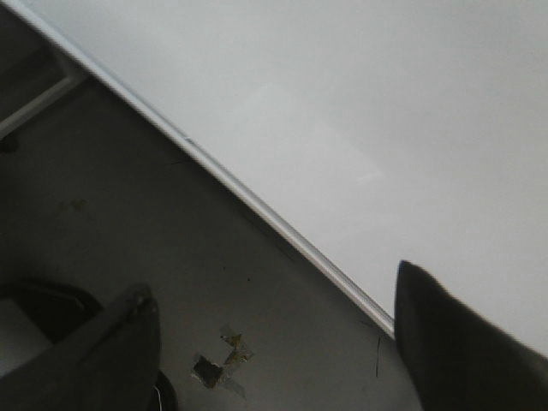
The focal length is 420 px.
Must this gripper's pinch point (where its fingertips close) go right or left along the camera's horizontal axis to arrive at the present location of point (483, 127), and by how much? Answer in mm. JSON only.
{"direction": "right", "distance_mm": 139}

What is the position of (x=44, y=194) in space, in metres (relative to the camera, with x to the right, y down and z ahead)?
(-0.562, -0.004, 1.025)

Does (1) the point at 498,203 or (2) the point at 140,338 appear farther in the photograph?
(1) the point at 498,203

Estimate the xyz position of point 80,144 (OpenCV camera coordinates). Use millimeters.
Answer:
(-504, -134, 1084)

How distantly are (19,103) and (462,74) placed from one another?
108.5 cm

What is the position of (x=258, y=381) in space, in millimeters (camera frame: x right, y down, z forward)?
(-43, 419, 956)

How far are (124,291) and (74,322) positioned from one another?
0.508 ft

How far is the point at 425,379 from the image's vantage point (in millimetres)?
97

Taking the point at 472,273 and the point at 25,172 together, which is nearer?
the point at 472,273

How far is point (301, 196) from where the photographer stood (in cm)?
39.8

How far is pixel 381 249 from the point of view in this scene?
1.233ft

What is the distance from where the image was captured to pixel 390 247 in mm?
370

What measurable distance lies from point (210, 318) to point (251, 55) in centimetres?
75.8

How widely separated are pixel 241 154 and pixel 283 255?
67.7 centimetres

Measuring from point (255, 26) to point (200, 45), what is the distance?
6.5cm

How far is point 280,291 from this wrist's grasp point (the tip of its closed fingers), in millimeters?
937

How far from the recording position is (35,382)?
69 mm

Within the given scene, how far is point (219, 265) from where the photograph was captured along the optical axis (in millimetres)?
1033

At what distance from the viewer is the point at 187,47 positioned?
0.395 metres

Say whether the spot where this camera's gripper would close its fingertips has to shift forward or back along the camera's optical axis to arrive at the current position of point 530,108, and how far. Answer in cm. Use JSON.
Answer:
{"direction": "forward", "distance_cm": 15.0}

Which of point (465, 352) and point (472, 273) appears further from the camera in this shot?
point (472, 273)

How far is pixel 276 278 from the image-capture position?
1.041 meters

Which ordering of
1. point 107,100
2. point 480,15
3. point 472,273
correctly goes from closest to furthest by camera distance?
1. point 480,15
2. point 472,273
3. point 107,100

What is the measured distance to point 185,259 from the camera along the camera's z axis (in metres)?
1.024

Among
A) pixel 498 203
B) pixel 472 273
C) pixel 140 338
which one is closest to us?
pixel 140 338

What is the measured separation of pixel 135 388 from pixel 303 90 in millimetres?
289

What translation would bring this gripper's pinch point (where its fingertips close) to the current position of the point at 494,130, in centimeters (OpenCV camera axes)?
(14.5, -7.6, 16.6)
